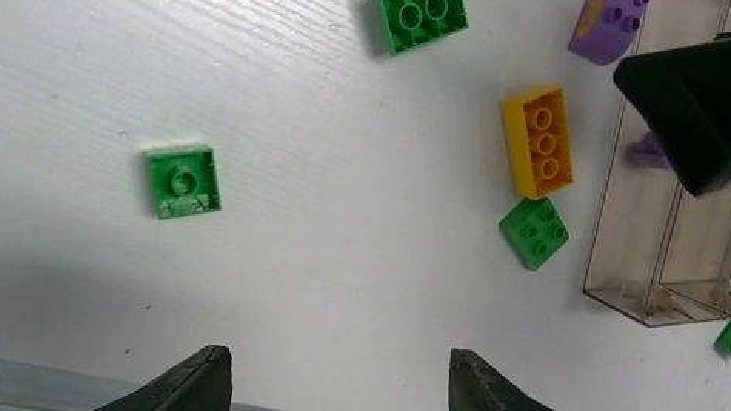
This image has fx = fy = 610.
Scrolling through this picture from its lower end, which of the orange-yellow lego seen at [536, 125] or the green brick seen at [423, 11] do you come across first?
the orange-yellow lego
Rotating the image by a half turn, which half holds the orange-yellow lego seen at [536, 125], right or left?
left
After mirroring the image top-to-bottom, on which side of the gripper, left or right, would the orange-yellow lego seen at [536, 125] sit?
right
